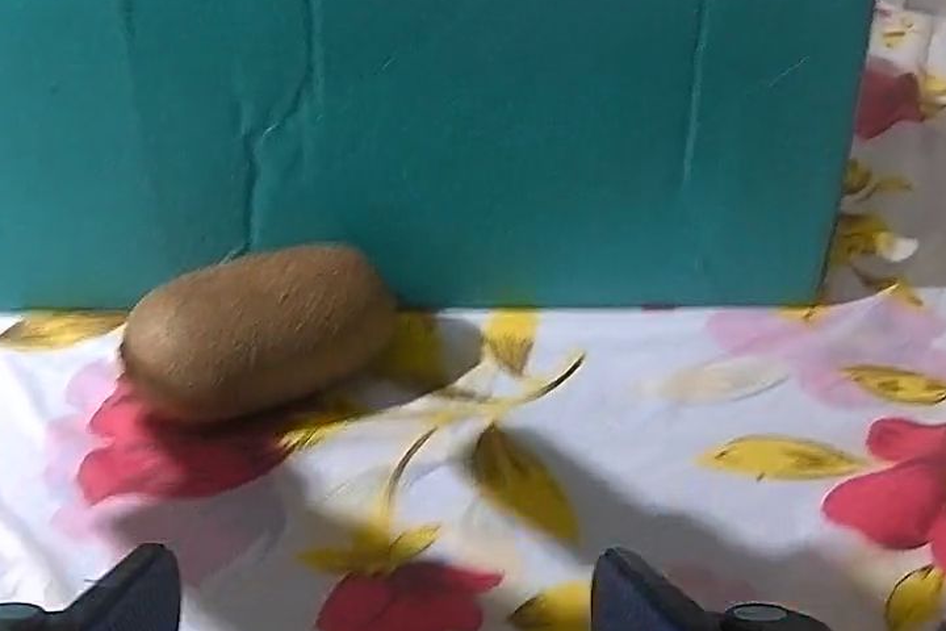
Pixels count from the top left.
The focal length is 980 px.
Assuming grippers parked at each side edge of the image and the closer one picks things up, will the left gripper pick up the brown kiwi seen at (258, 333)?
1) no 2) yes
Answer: 2
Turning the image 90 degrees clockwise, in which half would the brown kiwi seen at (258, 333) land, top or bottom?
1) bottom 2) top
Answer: 2
